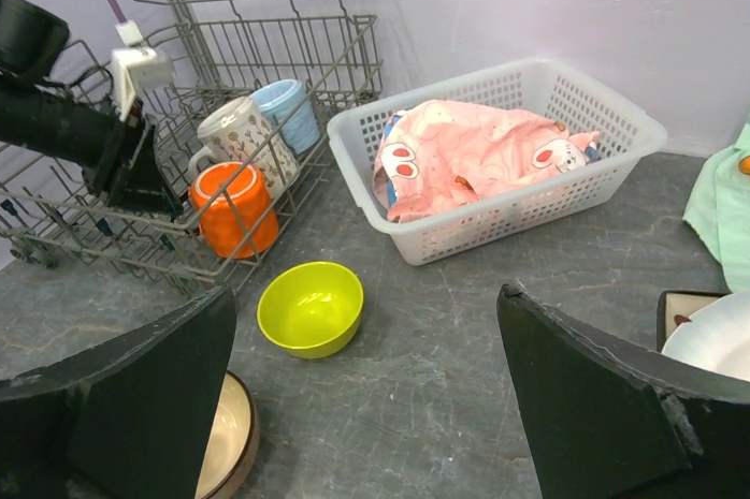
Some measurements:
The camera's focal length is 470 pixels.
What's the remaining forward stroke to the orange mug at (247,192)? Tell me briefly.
Approx. 0.282 meters.
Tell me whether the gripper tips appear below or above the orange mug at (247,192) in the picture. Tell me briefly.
In the picture, the gripper tips are below the orange mug at (247,192).
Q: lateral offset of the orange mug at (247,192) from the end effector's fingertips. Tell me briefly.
Probably 0.133 meters left.
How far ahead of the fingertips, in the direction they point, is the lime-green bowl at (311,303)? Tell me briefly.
Approx. 0.202 meters.
